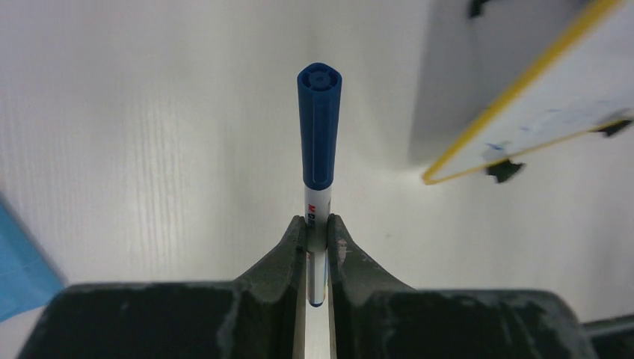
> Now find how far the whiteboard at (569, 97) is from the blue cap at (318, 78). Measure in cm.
~18cm.
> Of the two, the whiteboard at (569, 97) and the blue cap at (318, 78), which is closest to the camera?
The blue cap.
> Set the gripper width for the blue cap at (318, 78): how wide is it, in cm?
~1cm.
